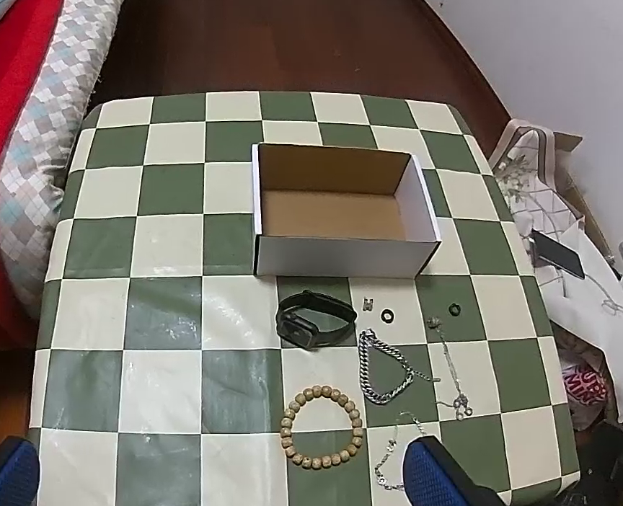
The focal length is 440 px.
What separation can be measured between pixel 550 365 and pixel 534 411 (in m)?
0.064

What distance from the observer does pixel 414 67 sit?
5.082 ft

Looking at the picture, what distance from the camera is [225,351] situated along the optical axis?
0.403m

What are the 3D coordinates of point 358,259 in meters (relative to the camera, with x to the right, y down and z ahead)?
(0.047, 0.006, 0.442)

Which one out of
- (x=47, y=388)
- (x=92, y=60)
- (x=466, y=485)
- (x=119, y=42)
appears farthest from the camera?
(x=119, y=42)

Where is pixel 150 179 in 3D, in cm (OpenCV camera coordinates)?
(-18.9, -9.1, 50.3)

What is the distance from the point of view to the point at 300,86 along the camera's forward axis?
135.6 cm

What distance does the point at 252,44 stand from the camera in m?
1.474

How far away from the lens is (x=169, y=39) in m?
1.449

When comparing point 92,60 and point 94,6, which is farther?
point 94,6

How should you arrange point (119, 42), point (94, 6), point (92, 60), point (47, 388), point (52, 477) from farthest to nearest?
1. point (119, 42)
2. point (94, 6)
3. point (92, 60)
4. point (47, 388)
5. point (52, 477)

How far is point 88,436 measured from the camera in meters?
0.334

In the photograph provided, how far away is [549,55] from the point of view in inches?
43.08

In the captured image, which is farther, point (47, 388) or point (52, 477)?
point (47, 388)

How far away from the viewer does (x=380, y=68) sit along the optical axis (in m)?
1.500

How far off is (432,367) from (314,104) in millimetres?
395

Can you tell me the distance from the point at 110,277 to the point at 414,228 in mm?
330

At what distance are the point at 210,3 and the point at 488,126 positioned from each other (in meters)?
1.207

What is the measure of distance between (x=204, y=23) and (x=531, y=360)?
1616mm

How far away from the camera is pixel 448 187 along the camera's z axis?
57.1 centimetres

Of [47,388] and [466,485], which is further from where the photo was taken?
[47,388]

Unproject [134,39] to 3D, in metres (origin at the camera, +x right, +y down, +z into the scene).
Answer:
(-0.615, -0.829, 1.435)

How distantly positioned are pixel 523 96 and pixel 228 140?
3.724 feet
